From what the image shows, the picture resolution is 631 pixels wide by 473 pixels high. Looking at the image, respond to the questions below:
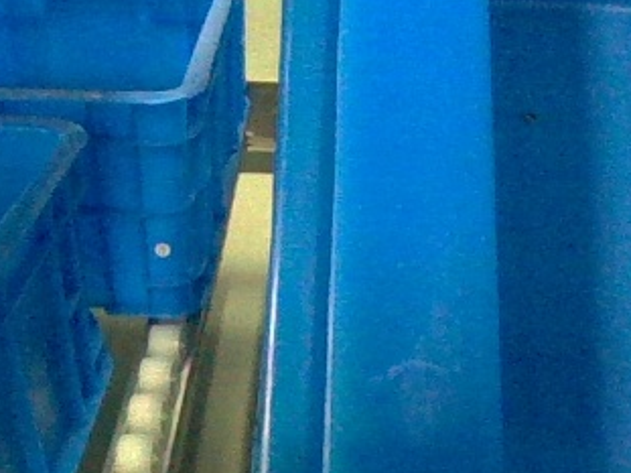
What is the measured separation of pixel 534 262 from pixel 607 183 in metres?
0.035

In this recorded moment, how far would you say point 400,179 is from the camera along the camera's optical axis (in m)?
0.079

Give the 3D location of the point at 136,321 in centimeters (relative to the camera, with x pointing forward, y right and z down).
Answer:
(62.2, -13.7, 6.5)

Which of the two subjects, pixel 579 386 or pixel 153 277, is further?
pixel 153 277

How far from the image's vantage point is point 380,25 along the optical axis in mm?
88

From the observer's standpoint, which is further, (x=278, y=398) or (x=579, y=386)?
(x=579, y=386)

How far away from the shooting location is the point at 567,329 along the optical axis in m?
0.244

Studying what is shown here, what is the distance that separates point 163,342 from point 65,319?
0.129m

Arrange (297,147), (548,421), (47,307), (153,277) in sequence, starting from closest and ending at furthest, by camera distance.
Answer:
(297,147) → (548,421) → (47,307) → (153,277)

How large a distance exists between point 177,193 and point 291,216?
453 millimetres

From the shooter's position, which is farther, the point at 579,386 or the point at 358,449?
the point at 579,386

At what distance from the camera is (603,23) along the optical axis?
0.965 feet

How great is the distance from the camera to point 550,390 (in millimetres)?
236

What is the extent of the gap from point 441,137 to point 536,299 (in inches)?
7.03

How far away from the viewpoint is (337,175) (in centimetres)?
8.1

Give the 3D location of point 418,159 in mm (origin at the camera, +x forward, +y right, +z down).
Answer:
(80, 10, -7)

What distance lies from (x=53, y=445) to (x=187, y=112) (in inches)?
8.55

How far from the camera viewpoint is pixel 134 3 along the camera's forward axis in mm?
868

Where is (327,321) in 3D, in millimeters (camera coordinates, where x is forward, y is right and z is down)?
(78, 1, 8)

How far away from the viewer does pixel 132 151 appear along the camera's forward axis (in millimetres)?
509

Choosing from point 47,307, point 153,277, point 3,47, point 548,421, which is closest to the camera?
point 548,421

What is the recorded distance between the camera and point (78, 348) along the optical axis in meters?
0.483
